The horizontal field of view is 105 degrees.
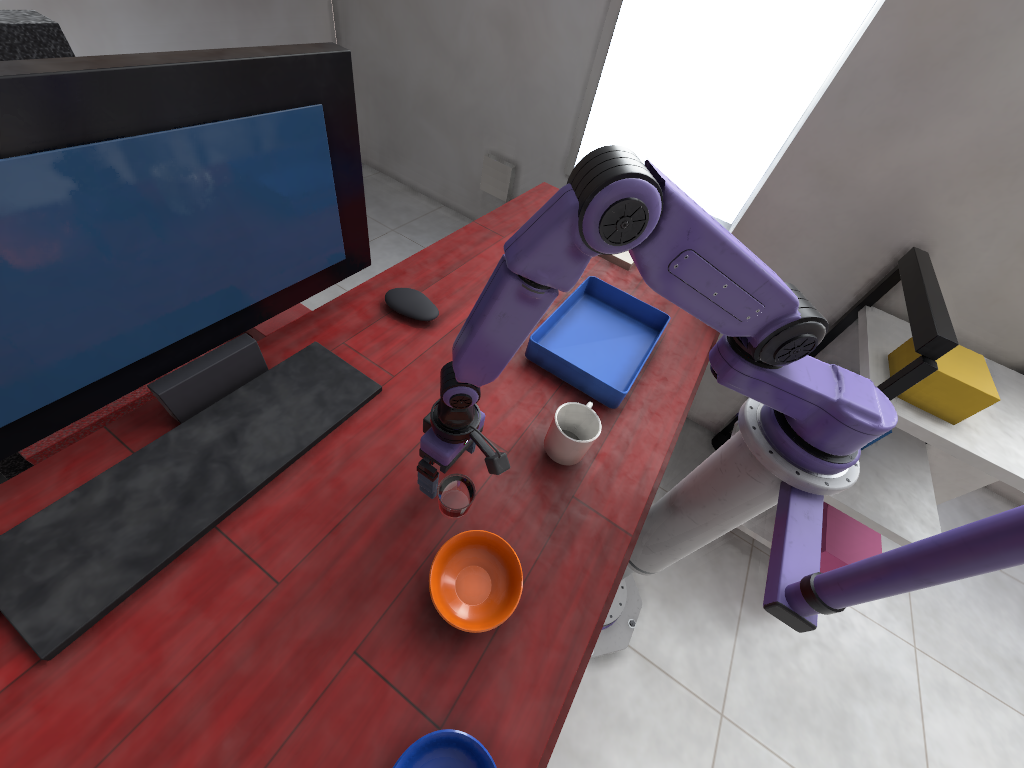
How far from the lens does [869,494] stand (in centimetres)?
116.4

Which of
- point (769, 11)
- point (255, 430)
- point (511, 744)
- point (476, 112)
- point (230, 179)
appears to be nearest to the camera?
point (511, 744)

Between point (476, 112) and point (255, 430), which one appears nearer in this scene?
point (255, 430)

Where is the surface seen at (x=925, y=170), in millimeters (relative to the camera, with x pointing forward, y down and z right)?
(1023, -556, 1076)

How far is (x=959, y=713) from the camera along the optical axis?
1.287 metres

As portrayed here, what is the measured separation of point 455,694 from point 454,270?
0.902 metres

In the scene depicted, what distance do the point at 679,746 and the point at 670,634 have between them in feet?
0.889

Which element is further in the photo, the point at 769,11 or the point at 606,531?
the point at 769,11

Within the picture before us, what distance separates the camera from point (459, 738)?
0.441m

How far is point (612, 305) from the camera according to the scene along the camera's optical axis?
1081 mm

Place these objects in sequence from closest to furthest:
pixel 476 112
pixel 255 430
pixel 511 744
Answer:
pixel 511 744 < pixel 255 430 < pixel 476 112

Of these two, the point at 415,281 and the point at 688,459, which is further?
the point at 688,459

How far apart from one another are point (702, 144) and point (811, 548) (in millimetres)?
1875

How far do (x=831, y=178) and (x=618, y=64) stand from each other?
1133 mm

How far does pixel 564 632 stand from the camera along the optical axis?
56.4 centimetres

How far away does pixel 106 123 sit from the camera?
0.419 metres

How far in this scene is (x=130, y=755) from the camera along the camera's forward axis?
41.6cm

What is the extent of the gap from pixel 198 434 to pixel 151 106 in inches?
17.60

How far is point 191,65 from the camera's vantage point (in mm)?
452

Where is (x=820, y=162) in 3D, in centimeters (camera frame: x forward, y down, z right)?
(112.0, -63.1, 87.9)

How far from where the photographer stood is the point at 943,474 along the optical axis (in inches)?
56.45

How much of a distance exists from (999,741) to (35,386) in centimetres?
254.7

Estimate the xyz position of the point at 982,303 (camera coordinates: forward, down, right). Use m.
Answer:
(1.113, -0.228, 1.332)
